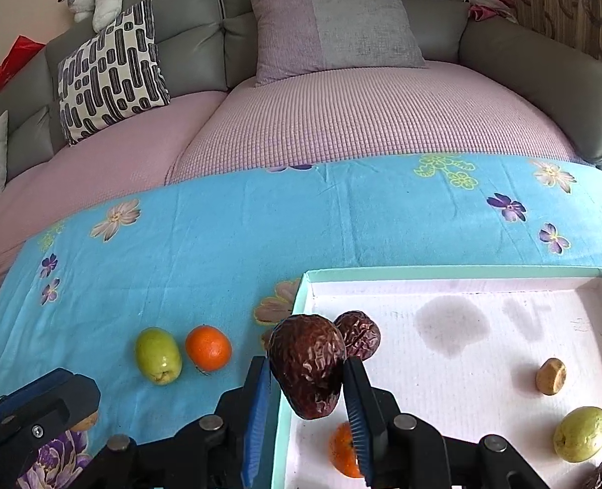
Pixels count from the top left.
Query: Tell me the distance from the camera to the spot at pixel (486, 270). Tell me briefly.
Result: 8.1 inches from the camera.
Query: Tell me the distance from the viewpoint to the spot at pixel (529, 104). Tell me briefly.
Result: Estimated at 18.3 inches.
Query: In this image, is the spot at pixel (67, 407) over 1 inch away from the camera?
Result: yes
